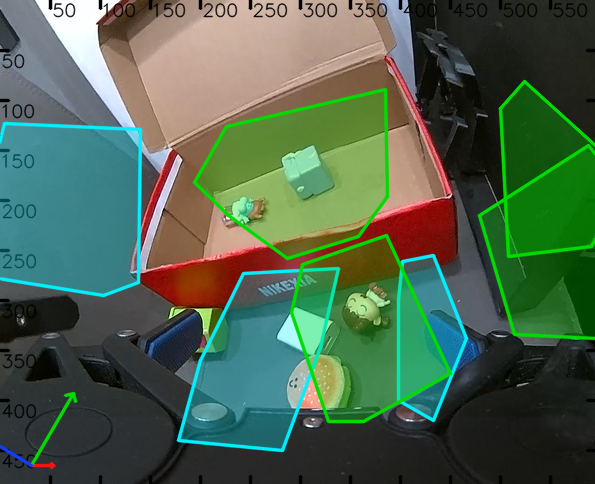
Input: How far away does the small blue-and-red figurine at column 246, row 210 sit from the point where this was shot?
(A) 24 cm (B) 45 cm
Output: (B)
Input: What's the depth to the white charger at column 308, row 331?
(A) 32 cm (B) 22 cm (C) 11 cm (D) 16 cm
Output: (A)
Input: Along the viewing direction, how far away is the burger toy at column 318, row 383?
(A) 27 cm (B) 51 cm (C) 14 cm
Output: (A)
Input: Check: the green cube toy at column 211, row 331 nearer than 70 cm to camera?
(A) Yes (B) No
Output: (A)
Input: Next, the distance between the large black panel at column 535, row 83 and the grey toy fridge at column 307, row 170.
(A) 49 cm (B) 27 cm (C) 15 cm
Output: (B)
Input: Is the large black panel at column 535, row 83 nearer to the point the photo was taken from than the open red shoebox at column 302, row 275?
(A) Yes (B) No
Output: (A)
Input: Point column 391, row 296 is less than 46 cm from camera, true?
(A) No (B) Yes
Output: (B)
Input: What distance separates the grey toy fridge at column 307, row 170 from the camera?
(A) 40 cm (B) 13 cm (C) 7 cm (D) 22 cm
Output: (A)
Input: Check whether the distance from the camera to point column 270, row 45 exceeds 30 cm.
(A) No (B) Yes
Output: (B)
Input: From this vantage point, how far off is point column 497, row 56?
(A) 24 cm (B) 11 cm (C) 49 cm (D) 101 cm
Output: (A)
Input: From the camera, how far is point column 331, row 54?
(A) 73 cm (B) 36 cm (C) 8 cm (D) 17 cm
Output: (B)
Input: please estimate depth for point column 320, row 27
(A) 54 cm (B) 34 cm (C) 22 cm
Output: (B)
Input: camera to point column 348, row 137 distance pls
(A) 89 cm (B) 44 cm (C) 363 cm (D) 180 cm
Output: (B)
